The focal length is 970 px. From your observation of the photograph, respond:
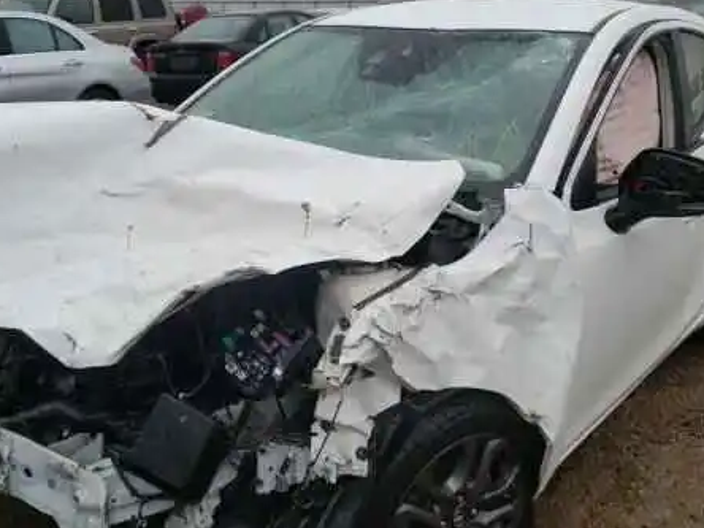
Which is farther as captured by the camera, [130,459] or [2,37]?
[2,37]

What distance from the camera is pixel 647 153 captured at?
121 inches

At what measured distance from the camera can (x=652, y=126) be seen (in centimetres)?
370

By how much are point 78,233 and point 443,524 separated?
1.35 meters

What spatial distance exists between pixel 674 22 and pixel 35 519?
10.2 feet

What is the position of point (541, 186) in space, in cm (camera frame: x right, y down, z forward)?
(57, -24, 297)

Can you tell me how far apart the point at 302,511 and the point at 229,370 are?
42cm

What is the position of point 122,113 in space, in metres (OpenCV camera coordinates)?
(-0.84, -0.55, 3.52)

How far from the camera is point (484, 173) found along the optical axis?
3.09 meters

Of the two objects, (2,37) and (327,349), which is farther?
(2,37)

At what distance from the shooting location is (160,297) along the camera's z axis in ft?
7.89

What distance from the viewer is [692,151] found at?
3.92 m

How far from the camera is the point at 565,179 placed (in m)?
3.04

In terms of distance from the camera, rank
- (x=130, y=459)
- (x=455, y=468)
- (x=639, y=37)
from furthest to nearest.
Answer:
1. (x=639, y=37)
2. (x=455, y=468)
3. (x=130, y=459)

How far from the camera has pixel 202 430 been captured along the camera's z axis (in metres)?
2.24

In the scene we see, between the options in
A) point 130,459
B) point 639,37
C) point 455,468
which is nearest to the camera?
point 130,459

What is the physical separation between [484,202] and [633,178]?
0.55 m

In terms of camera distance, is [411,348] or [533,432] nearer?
[411,348]

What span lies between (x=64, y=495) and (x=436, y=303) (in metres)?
1.02

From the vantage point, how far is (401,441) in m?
2.55

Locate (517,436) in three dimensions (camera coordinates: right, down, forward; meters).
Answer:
(0.48, 0.50, 2.81)

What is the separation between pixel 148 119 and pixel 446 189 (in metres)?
1.32

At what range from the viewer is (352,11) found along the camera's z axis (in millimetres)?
4258
